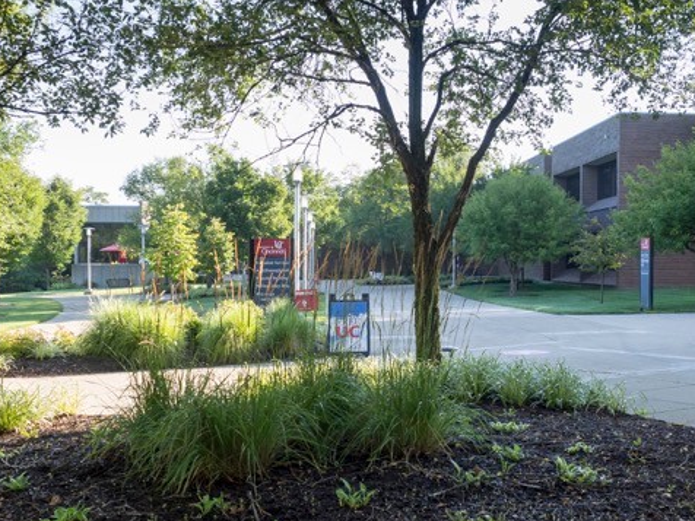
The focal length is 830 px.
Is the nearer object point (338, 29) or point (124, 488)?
point (124, 488)

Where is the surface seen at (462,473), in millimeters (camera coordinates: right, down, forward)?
(613, 1138, 4321)

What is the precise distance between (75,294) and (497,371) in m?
43.1

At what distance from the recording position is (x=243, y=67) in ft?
26.4

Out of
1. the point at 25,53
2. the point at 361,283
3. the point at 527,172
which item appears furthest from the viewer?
the point at 527,172

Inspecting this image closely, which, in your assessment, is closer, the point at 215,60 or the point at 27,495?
the point at 27,495

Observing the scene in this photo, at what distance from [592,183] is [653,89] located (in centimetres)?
4249

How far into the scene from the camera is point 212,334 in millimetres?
11705

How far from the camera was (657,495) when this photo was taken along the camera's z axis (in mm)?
4101

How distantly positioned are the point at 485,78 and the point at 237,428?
501 cm

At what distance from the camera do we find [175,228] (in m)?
19.3

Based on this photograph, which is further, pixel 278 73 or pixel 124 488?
pixel 278 73

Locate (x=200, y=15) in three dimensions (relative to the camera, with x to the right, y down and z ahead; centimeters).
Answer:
(-129, -219, 771)

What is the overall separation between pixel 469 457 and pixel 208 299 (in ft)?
39.8

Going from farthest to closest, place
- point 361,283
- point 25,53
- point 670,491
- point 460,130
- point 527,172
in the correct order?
point 527,172 > point 460,130 > point 25,53 > point 361,283 > point 670,491

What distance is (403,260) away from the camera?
6679 millimetres

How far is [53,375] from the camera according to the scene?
1103cm

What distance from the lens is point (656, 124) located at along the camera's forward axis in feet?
133

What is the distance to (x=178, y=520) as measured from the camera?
3.84 metres

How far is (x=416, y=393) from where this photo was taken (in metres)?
4.81

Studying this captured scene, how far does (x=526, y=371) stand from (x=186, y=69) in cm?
420

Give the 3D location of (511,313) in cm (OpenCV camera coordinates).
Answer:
(548, 175, 2705)

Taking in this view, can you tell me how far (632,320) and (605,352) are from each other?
9194 millimetres
